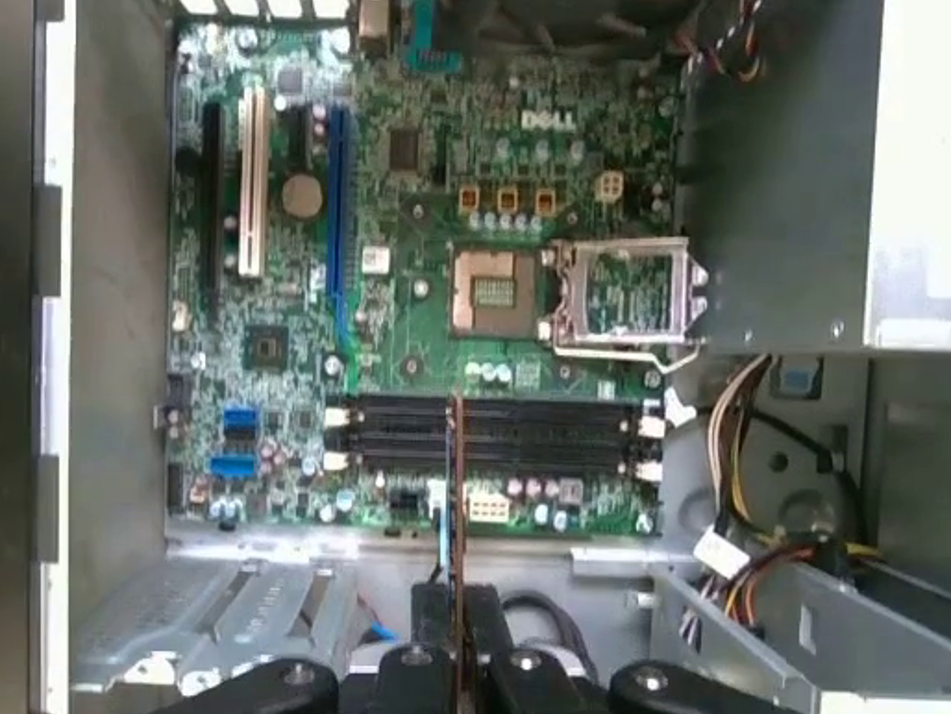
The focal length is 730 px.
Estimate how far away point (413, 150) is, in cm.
35.3
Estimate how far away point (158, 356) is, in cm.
35.1
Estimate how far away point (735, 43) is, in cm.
29.7
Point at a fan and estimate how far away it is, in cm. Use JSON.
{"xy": [580, 6], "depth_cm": 26.4}
